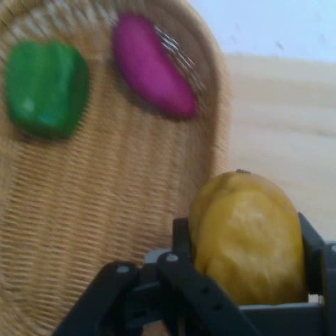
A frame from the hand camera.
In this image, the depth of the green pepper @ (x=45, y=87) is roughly 0.37m.
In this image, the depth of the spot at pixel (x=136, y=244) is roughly 0.38m.
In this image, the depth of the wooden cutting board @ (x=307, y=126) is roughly 0.39m.
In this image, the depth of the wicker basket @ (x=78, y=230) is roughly 0.39m.
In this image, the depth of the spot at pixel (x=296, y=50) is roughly 0.42m.
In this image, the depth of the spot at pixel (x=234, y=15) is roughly 0.44m.
